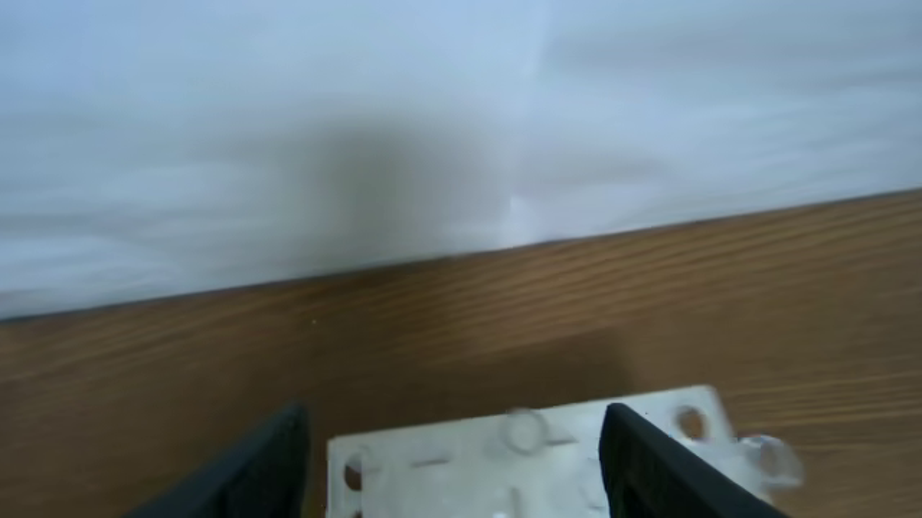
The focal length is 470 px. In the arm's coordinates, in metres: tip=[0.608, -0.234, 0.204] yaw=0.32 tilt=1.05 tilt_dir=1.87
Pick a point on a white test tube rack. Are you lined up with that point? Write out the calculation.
White test tube rack: pixel (431, 464)
Going straight down, the gripper lands at: (453, 500)
Offset right in the image ≈ -0.010 m
Offset up in the image ≈ 0.014 m
Image right, in the arm's axes = (cos(yaw), sin(yaw)) = (cos(0.32), sin(0.32)) = (0.949, 0.315)
Image up, in the arm's axes = (-sin(yaw), cos(yaw)) = (-0.315, 0.949)
Move = offset right × image right + offset up × image up = -0.010 × (0.949, 0.315) + 0.014 × (-0.315, 0.949) = (-0.014, 0.010) m
Target = tip + move = (0.608, -0.234) + (-0.014, 0.010) = (0.594, -0.224) m
Length of the move = √((-0.014)² + 0.010²) = 0.017 m
Lined up (within 0.02 m)? 0.017 < 0.02, so yes
